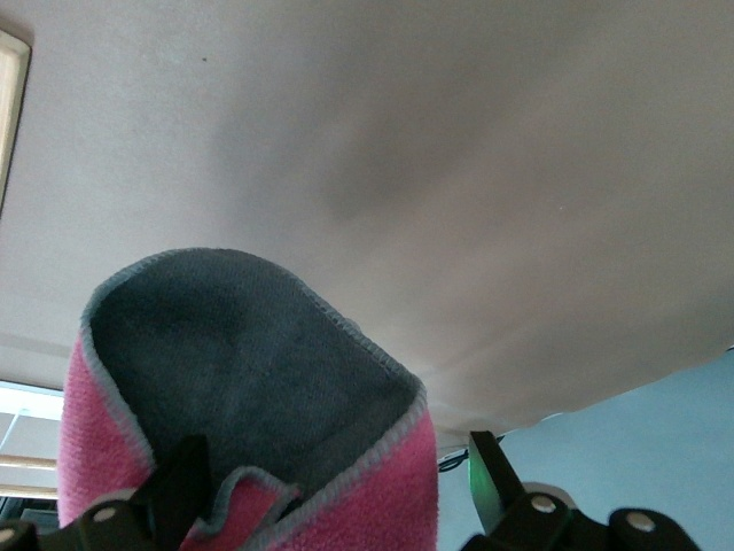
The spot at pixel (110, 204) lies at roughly 37.8 cm from the camera.
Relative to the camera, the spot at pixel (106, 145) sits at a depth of 33.0 cm.
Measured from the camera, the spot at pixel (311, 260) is 44.6 cm away.
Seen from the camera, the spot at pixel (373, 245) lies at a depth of 43.0 cm.
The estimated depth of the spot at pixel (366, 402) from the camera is 20.4 cm.
